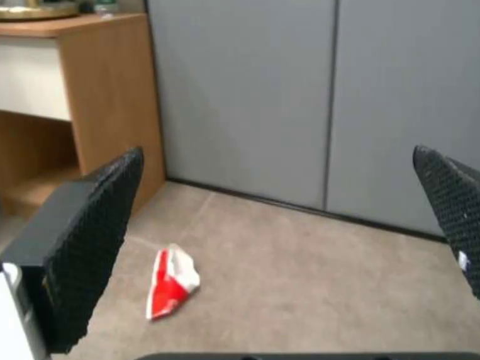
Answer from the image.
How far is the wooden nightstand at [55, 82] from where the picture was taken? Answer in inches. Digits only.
28.4

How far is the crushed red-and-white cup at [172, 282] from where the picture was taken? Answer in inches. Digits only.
27.6

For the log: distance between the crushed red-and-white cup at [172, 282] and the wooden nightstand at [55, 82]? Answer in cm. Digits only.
44.9

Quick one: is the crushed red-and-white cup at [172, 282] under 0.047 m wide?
No

